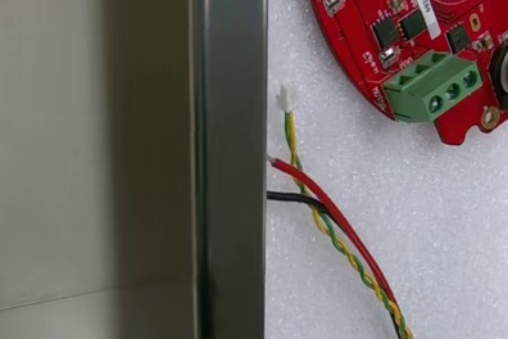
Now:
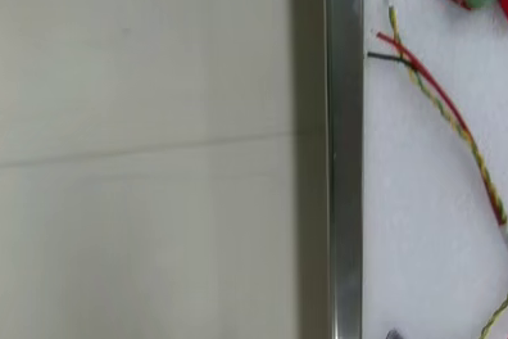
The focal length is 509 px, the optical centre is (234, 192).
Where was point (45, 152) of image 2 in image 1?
out of view
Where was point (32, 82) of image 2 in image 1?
out of view
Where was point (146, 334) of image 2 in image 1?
out of view
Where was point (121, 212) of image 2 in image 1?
out of view
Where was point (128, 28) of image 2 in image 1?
out of view
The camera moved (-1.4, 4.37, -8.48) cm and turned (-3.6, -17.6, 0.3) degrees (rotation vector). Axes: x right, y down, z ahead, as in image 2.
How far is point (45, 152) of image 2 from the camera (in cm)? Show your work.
Same point in image 1: out of view, so can't triangulate
Depth ≈ 18.5 cm
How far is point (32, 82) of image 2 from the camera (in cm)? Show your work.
Same point in image 1: out of view, so can't triangulate
Depth ≈ 17.8 cm
